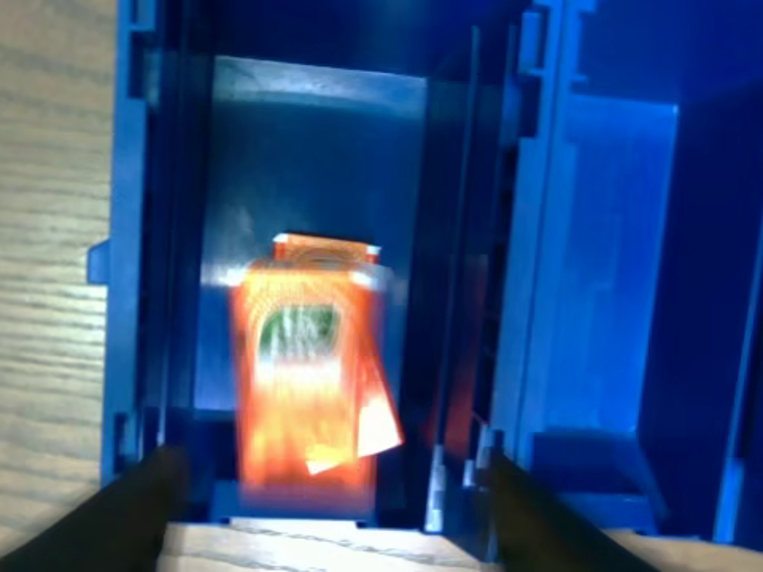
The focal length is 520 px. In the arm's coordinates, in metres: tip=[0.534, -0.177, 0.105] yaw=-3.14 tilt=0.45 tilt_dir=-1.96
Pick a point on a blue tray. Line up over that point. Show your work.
Blue tray: at (140, 239)
Where the gripper would land: (298, 400)
Gap right in the image ≈ -0.037 m
Gap up in the image ≈ 0.045 m
Image right, in the arm's axes = (cos(yaw), sin(yaw)) = (cos(-3.14), sin(-3.14)) = (-1.000, -0.002)
Image up, in the arm's axes = (-sin(yaw), cos(yaw)) = (0.002, -1.000)
Move = gap right × image right + gap up × image up = -0.037 × (-1.000, -0.002) + 0.045 × (0.002, -1.000) = (0.037, -0.045) m
Goal = tip + move = (0.534, -0.177) + (0.037, -0.045) = (0.571, -0.222) m
Length of the move = √(0.037² + (-0.045)²) = 0.058 m
Lined up before the move (within 0.02 m)? 0.058 ≥ 0.02, so no
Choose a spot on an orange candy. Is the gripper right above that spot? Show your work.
Orange candy: at (305, 382)
Where the gripper would land: (298, 400)
Gap right in the image ≈ 0.002 m
Gap up in the image ≈ 0.006 m
Image right, in the arm's axes = (cos(yaw), sin(yaw)) = (cos(-3.14), sin(-3.14)) = (-1.000, -0.002)
Image up, in the arm's axes = (-sin(yaw), cos(yaw)) = (0.002, -1.000)
Move = gap right × image right + gap up × image up = 0.002 × (-1.000, -0.002) + 0.006 × (0.002, -1.000) = (-0.002, -0.006) m
Goal = tip + move = (0.534, -0.177) + (-0.002, -0.006) = (0.532, -0.183) m
Length of the move = √((-0.002)² + (-0.006)²) = 0.006 m
Lined up (within 0.02 m)? 0.006 < 0.02, so yes
